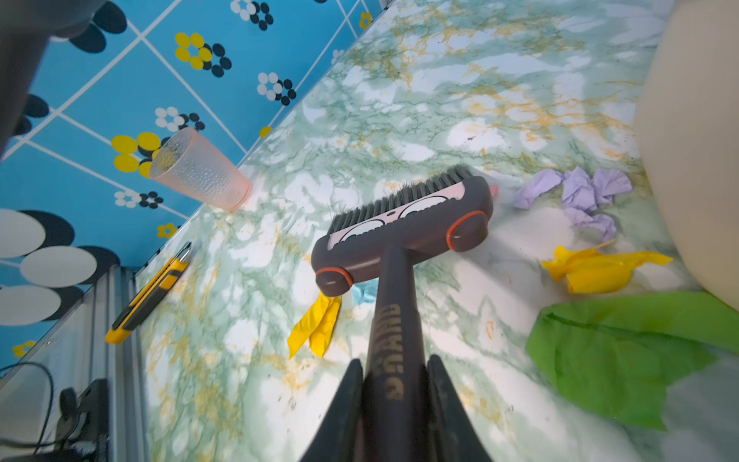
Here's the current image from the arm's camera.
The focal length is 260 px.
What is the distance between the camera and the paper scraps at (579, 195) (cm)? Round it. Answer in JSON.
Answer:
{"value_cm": 19}
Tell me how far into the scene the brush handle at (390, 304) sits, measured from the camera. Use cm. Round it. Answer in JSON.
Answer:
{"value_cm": 11}
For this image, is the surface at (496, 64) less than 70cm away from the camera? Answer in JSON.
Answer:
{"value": true}
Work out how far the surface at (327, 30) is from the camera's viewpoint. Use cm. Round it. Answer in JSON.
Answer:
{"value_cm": 51}
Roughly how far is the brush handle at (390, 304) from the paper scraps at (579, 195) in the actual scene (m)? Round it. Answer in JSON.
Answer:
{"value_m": 0.17}
